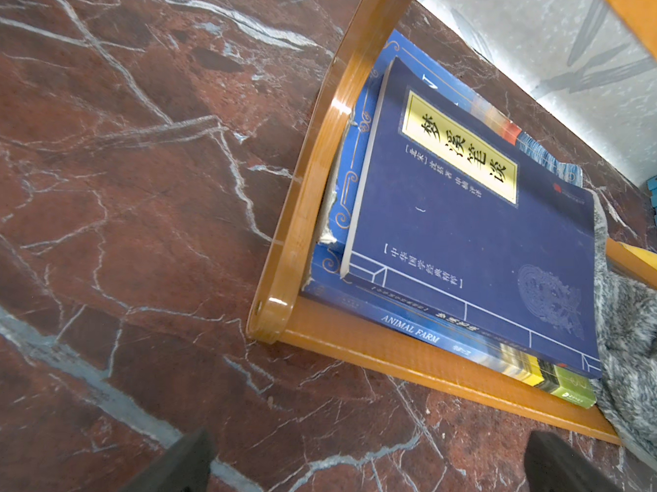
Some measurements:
Relative to the jaws, the side-to-side position of the grey fluffy cloth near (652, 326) is 0.21m right.
In camera coordinates, the grey fluffy cloth has a depth of 0.24m.
